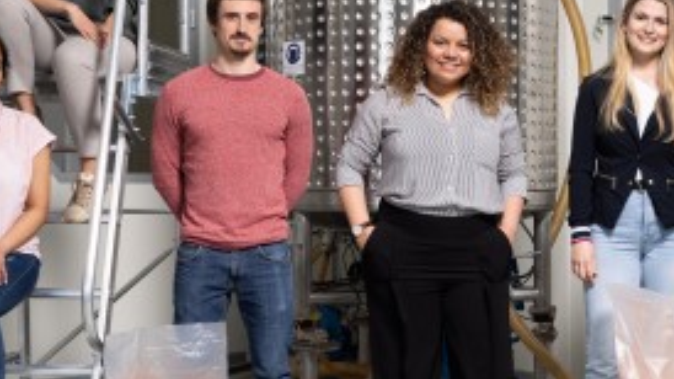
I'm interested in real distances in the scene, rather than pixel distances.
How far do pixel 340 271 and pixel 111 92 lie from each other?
2.56 m

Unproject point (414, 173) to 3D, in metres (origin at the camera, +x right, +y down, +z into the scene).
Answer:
(0.19, -0.04, 3.41)

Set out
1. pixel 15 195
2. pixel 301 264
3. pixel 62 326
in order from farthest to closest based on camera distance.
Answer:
1. pixel 62 326
2. pixel 301 264
3. pixel 15 195

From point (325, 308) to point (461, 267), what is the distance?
2223mm

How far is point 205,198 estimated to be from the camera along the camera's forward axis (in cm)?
346

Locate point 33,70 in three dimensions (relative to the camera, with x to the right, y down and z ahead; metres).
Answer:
(-0.80, -0.32, 3.77)

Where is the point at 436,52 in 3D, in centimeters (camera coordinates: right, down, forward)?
(24, -33, 340)

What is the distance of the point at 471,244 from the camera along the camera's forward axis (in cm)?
341

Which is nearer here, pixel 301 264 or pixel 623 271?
pixel 623 271

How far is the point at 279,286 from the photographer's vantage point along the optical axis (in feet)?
11.5

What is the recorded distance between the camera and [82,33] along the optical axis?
12.2 feet

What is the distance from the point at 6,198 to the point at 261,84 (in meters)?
0.67

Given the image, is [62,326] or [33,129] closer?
[33,129]

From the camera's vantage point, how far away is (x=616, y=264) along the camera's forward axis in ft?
11.2

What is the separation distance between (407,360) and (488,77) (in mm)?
731

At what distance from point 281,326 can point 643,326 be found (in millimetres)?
920

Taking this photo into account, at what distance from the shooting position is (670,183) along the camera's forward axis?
3405 millimetres

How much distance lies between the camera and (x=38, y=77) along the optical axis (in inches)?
154

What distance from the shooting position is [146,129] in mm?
6066

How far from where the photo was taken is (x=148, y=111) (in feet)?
20.2

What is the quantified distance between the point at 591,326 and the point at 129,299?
2.91 meters

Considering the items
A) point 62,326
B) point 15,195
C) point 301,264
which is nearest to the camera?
point 15,195

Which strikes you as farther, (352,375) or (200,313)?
(352,375)
